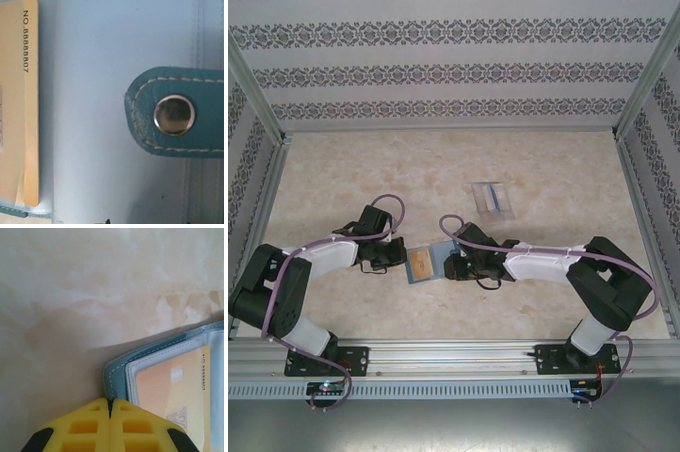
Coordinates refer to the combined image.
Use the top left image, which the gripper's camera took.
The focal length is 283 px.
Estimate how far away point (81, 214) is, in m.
0.110
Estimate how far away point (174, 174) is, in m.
0.093
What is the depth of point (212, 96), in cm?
7.1
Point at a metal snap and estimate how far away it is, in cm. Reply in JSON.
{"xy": [174, 114], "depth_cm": 7.1}
